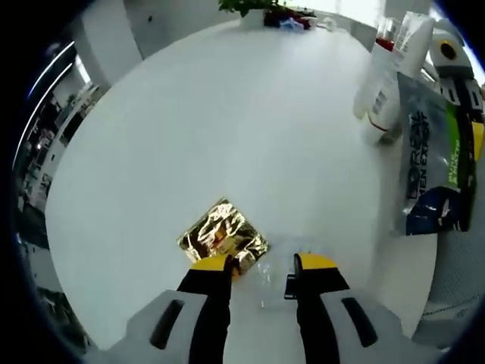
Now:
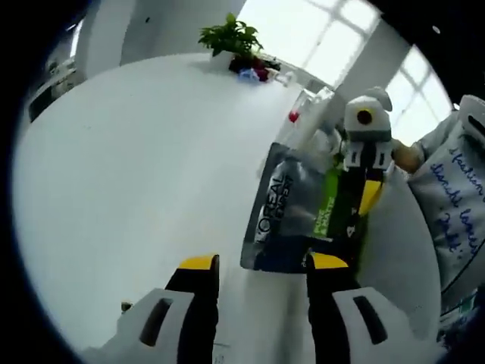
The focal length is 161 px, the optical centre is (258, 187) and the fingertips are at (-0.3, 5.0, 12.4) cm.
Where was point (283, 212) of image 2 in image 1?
[426, 159]
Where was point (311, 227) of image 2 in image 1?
[446, 176]
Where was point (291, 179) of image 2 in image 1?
[425, 117]
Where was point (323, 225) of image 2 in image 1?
[454, 173]
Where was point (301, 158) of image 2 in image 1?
[425, 91]
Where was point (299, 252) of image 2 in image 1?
[439, 207]
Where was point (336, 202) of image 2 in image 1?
[460, 146]
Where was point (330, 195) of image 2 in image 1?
[455, 136]
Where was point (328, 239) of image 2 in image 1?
[458, 189]
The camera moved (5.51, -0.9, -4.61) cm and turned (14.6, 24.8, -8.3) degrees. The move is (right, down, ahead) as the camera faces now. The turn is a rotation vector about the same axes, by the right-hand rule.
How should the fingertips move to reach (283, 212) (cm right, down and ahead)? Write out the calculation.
Same point in image 1: (426, 159)
Lens distortion: too large to triangulate
Estimated depth: about 14.3 cm
Right of the camera = (x - centre x) * depth / focal length = (283 - 258) * 14.3 / 161 = 2.2 cm
Down from the camera = (y - centre y) * depth / focal length = (212 - 187) * 14.3 / 161 = 2.2 cm
From the fingertips = (right, down, depth) - fingertips = (2.2, 2.2, 14.3) - (-0.3, 5.0, 12.4) = (2.5, -2.8, 1.9) cm
Between the fingers? no
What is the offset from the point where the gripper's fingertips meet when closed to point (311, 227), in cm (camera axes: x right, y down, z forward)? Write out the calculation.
Same point in image 1: (446, 176)
Lens distortion: too large to triangulate
Estimated depth: about 14.8 cm
Right of the camera: about 5.1 cm
Down from the camera: about 4.0 cm
From the fingertips = (right, down, depth) - fingertips = (5.1, 4.0, 14.8) - (-0.3, 5.0, 12.4) = (5.4, -1.0, 2.4) cm
Between the fingers? no
